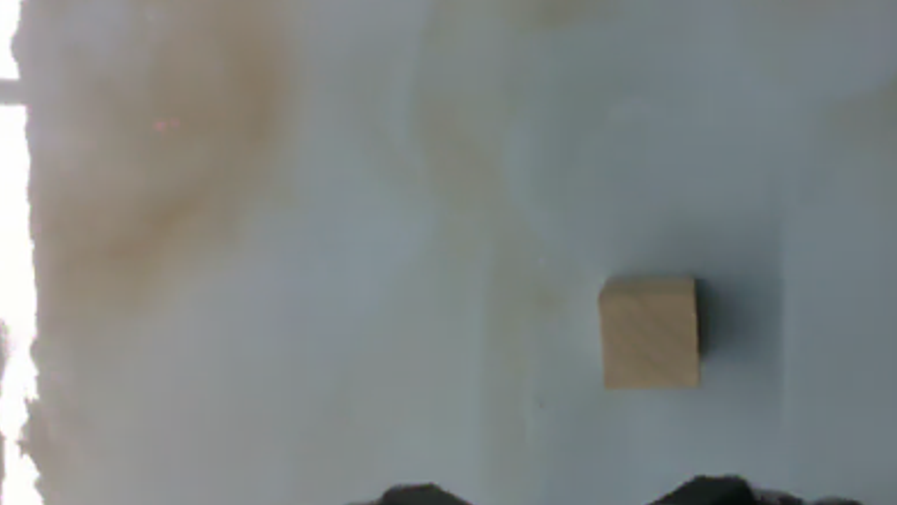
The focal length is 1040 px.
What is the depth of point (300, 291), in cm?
36.8
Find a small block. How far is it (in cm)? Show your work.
Position in the image: (651, 335)
Opposite edges: (650, 275), (650, 388)
Span in the image = 388 - 275 = 113 px
Actual span: about 3.7 cm
Depth = focal length * actual span / span in the image = 1040 * 3.7 / 113 = 34.1 cm
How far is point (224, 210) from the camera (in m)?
0.368
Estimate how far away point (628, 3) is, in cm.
34.5
